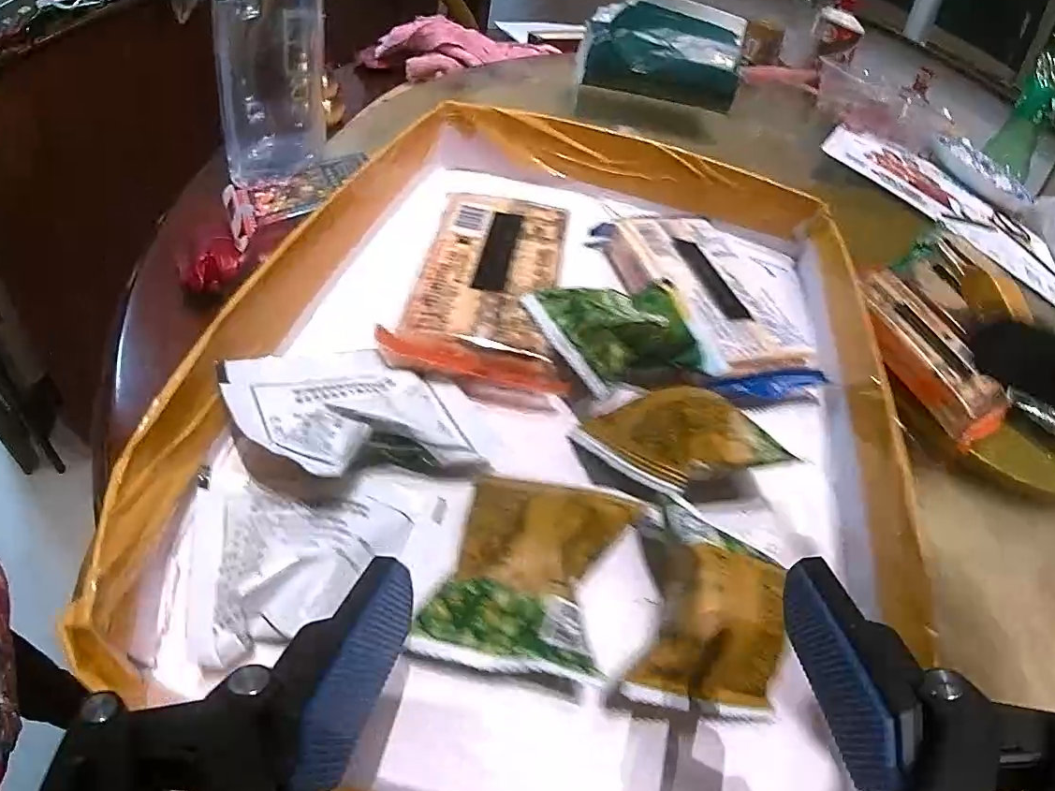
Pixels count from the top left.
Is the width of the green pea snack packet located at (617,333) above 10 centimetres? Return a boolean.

False

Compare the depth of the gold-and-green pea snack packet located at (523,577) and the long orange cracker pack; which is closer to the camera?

gold-and-green pea snack packet

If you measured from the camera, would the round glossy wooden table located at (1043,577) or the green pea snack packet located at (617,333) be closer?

green pea snack packet

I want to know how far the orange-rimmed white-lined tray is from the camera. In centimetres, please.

20.0

